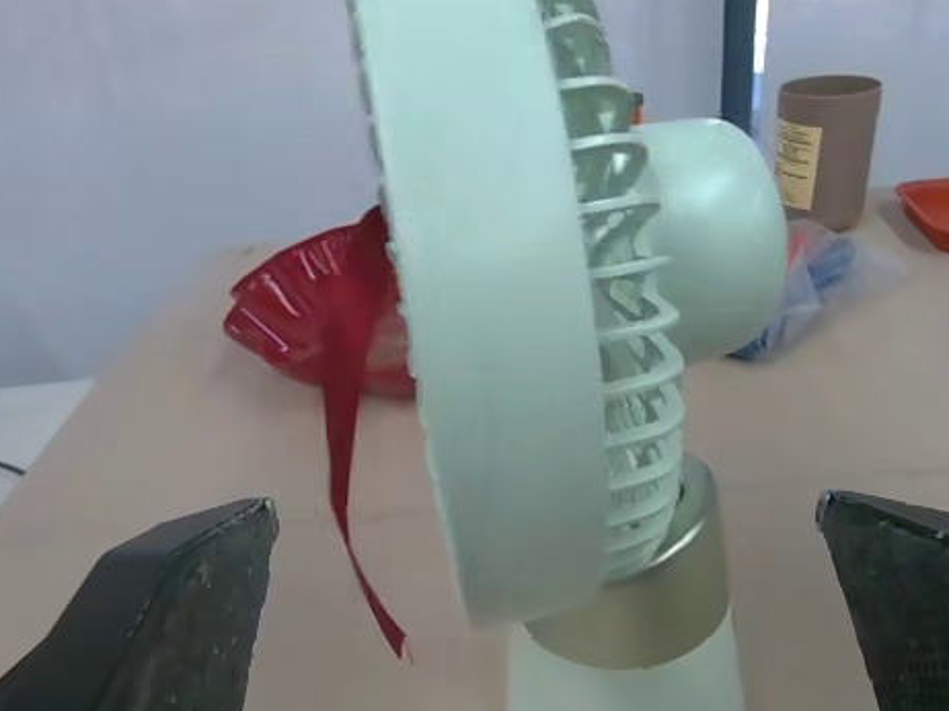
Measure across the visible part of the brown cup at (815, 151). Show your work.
Actual size: about 7.0 cm
Endpoints: (776, 149), (872, 155)
Size in pixels = sqrt((872 - 776)^2 + (155 - 149)^2) = 96 px
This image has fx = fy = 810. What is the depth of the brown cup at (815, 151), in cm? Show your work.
Depth = focal length * actual size / size in pixels = 810 * 7.0 / 96 = 59.1 cm
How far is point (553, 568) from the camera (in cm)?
13.6
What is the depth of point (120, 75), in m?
0.80
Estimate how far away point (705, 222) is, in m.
0.16
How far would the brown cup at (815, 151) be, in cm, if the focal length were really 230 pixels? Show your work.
Depth = focal length * actual size / size in pixels = 230 * 7.0 / 96 = 16.8 cm
